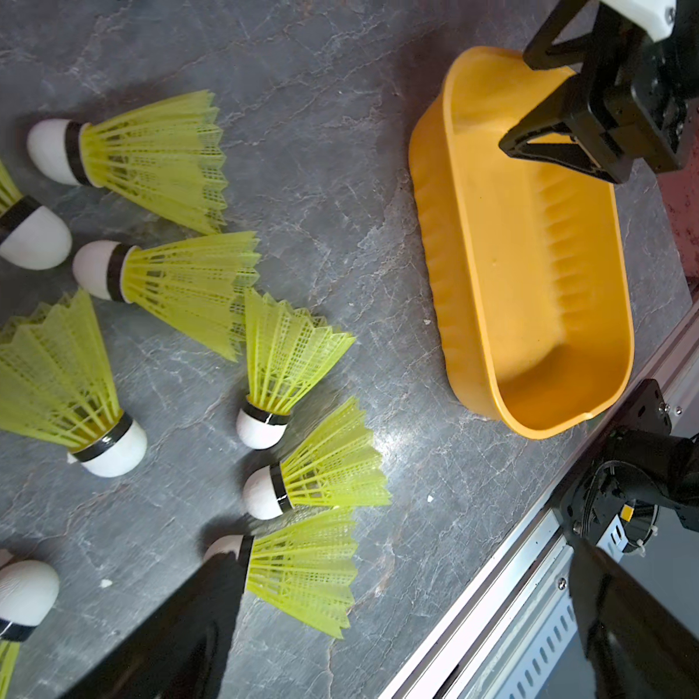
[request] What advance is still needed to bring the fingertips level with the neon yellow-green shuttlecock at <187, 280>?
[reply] 11.6 cm
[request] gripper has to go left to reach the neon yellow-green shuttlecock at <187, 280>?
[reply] yes
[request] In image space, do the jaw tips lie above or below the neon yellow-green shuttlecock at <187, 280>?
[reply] below
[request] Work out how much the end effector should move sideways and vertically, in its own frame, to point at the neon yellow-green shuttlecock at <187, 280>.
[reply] 10.3 cm left and 3.1 cm up
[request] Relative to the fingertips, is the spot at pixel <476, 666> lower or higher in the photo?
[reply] lower
